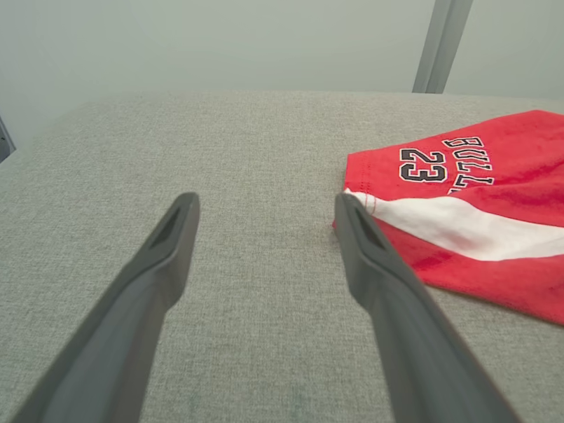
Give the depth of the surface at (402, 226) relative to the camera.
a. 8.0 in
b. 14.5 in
a
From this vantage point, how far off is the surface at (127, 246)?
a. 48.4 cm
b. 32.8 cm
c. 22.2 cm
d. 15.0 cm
c
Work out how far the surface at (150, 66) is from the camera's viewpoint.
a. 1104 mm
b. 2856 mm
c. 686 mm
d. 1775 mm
c
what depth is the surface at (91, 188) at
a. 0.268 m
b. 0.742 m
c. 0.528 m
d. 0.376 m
a
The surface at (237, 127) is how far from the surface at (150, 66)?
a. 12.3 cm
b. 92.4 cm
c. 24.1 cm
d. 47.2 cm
d
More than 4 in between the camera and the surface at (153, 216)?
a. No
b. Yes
b
